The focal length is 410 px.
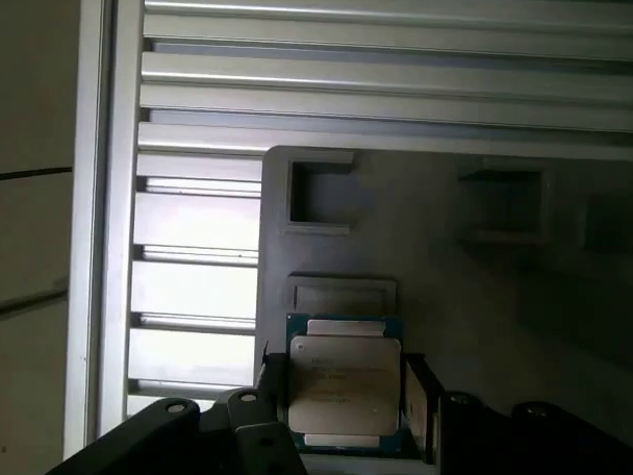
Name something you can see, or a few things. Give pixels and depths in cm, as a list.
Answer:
- cpu [344,388]: 15.5 cm

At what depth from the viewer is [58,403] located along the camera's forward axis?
3.518ft

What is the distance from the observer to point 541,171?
19.0 cm

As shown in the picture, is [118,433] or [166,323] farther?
[166,323]

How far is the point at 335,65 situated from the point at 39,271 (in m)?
1.12

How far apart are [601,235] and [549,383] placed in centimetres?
8.7

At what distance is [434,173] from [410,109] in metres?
0.04

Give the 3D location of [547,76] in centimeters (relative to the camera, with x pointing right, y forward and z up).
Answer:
(13.0, 23.2, 9.1)

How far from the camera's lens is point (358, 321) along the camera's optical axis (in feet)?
0.52

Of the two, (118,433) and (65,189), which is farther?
(65,189)

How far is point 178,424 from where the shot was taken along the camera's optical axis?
97 mm

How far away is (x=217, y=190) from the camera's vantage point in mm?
236

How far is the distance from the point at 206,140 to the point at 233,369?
13.3 cm

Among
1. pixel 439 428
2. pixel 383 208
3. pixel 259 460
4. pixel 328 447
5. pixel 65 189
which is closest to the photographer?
pixel 259 460

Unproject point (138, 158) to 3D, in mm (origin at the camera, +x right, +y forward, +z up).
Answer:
(-102, 235, 45)

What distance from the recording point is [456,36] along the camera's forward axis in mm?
232

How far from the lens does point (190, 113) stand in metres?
0.23

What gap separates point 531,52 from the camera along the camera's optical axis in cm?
23.2
